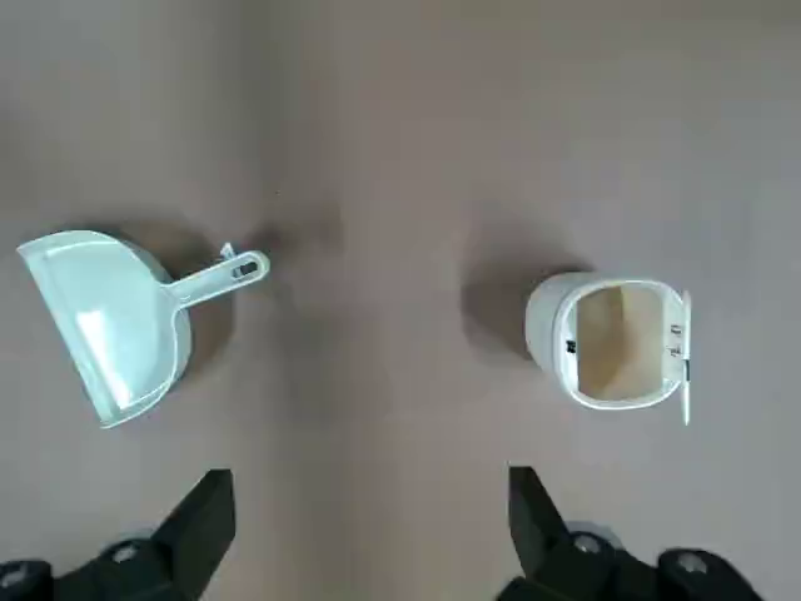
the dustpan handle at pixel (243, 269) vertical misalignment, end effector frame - up: 5cm
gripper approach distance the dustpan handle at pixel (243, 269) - 36cm
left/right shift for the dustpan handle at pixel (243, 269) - left: 16cm
